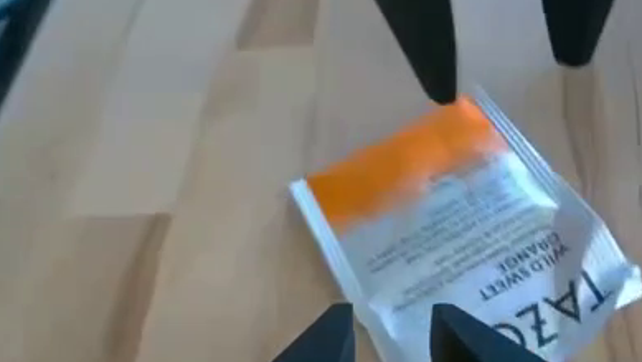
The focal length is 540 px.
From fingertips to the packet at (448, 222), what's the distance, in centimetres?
4.6 centimetres
